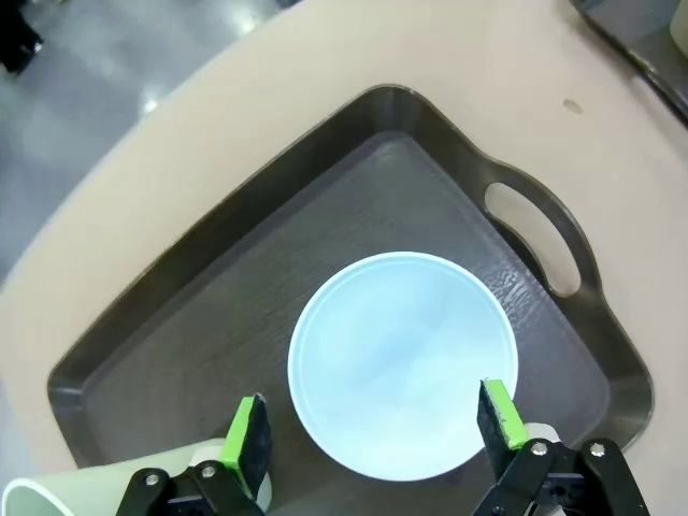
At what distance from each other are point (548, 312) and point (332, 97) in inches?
8.53

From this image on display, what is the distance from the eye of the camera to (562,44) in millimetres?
253

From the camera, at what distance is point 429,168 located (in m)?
0.252

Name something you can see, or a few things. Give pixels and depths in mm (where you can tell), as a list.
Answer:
- light blue bowl (403, 360): 182 mm
- tray handles (532, 238): 234 mm
- pale green tumbler (43, 498)

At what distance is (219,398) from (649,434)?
1.002 ft

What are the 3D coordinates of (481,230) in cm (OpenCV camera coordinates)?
(8.7, -2.1, 23.8)

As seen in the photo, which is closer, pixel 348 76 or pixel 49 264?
pixel 348 76

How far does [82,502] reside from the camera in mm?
96

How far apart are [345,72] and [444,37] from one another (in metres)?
0.087

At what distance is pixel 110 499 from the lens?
0.358ft

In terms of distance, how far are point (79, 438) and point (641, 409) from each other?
0.424 m

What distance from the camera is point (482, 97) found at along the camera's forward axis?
258mm

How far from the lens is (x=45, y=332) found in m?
0.301

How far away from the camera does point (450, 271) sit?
0.606 feet

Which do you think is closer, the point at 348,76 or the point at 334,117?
the point at 334,117

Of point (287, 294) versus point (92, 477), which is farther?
point (287, 294)

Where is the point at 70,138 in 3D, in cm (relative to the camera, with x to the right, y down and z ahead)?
(-128.3, -59.1, 145.2)

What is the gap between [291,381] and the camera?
18.8 centimetres
